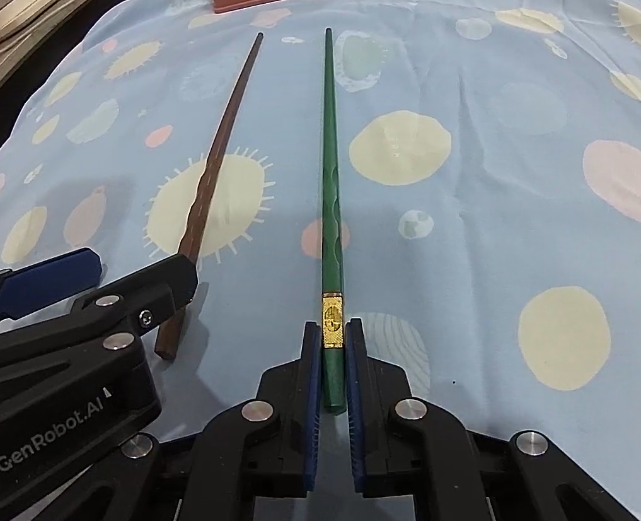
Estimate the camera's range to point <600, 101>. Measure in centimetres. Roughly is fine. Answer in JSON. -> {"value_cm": 16}
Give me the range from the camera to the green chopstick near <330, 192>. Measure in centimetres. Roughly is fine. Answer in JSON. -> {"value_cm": 16}
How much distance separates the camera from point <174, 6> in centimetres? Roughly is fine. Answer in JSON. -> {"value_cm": 37}
